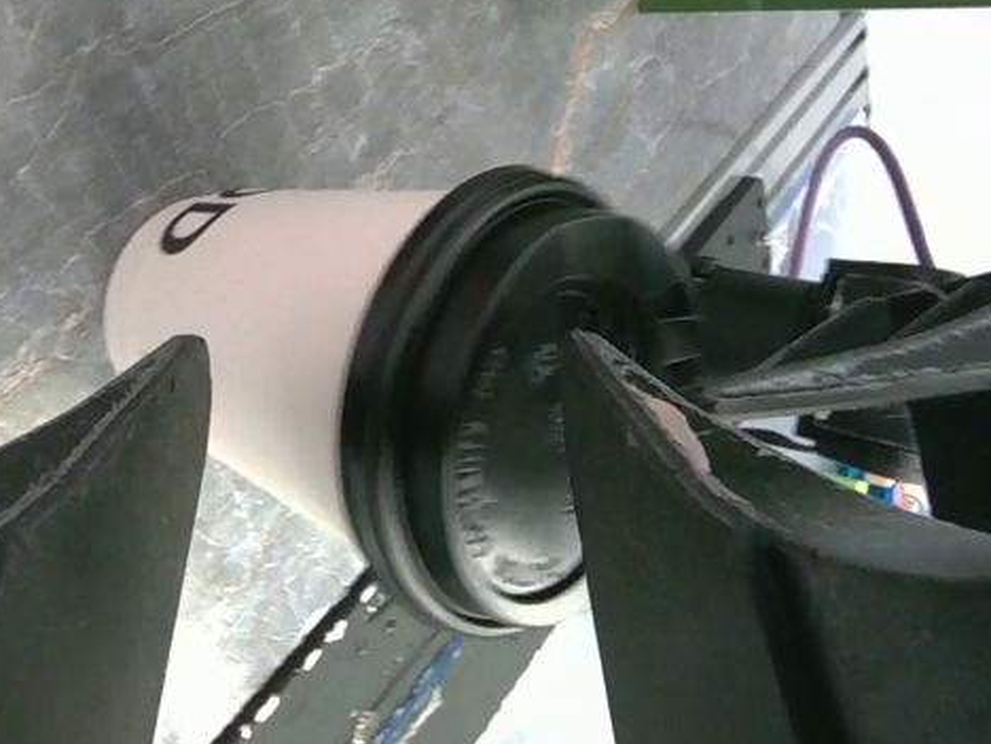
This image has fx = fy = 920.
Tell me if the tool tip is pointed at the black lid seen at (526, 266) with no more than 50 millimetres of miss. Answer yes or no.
Yes.
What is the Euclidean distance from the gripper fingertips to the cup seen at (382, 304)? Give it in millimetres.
Approximately 9 millimetres.
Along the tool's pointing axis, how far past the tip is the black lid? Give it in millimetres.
Approximately 13 millimetres.
